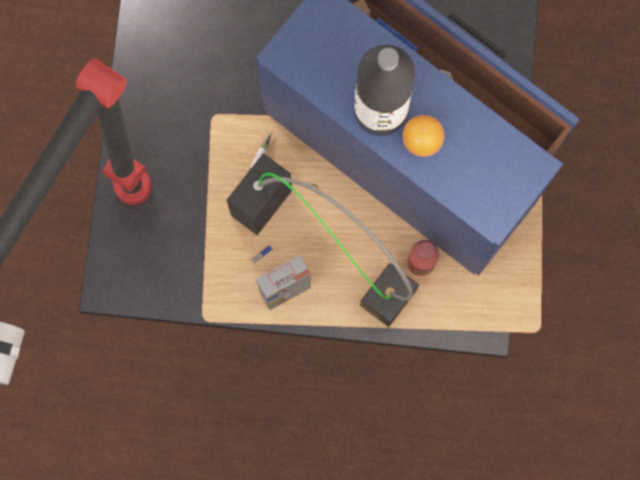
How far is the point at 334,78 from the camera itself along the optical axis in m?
2.67

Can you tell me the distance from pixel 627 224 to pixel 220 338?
1.01 m

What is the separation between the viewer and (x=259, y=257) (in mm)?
2958

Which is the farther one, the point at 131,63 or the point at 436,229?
the point at 131,63

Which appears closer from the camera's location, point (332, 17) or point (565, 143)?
point (332, 17)

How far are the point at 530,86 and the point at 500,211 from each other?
22.5cm

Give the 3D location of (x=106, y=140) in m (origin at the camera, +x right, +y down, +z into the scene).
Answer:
(-0.349, -0.163, 2.620)

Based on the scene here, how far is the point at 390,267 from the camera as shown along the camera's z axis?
289.1 cm

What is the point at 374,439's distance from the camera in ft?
12.26

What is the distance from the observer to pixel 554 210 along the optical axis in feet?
12.57

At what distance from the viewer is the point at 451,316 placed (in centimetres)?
294.9

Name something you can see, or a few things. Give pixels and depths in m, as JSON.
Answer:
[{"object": "box", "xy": [284, 282], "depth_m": 2.779}]

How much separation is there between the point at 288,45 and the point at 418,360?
1278 mm

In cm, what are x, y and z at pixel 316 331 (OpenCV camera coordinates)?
(-0.6, 16.8, 294.7)

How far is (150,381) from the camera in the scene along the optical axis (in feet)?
12.34

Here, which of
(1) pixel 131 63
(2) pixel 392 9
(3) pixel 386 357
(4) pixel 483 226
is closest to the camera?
(4) pixel 483 226

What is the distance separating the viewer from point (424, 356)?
377.1 centimetres

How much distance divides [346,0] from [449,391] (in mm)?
1330
